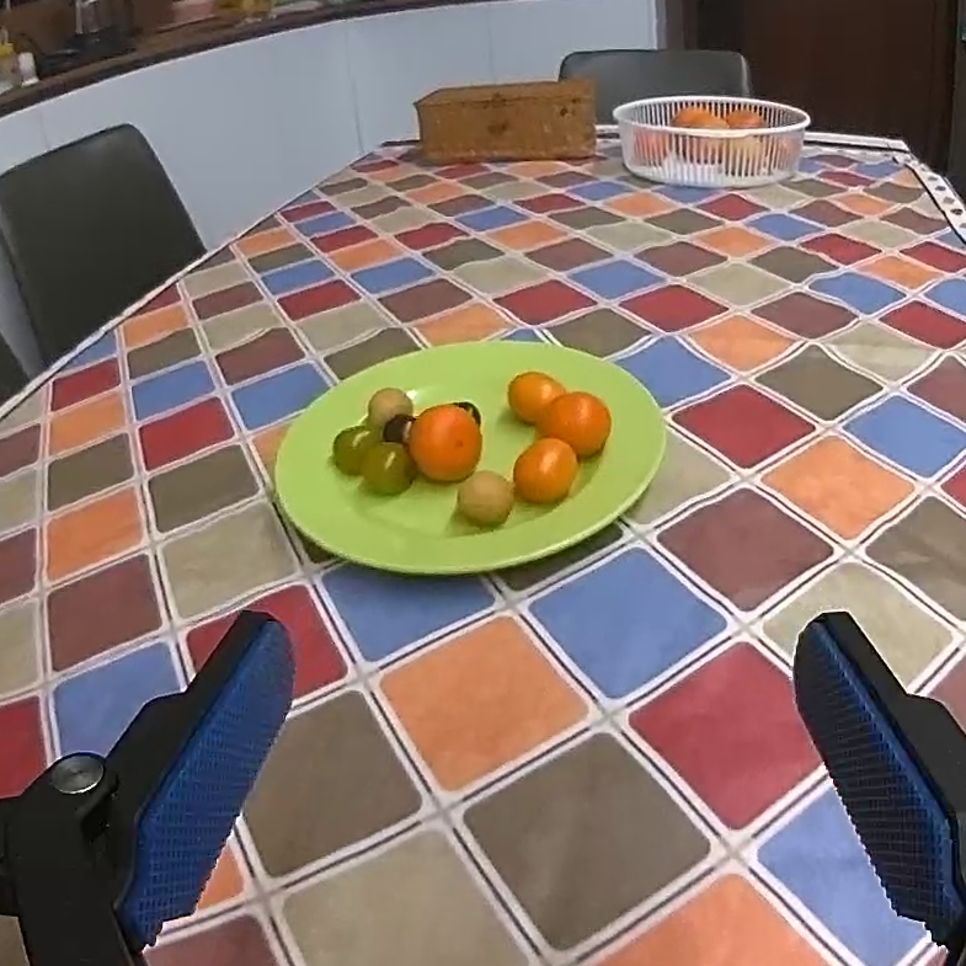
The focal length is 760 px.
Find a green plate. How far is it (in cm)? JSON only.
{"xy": [608, 496], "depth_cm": 37.5}
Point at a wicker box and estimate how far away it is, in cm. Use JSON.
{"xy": [506, 121], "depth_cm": 102.2}
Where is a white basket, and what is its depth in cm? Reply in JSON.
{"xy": [709, 139], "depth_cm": 82.8}
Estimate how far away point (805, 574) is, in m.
0.341
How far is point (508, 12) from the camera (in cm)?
188.3
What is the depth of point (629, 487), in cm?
37.4
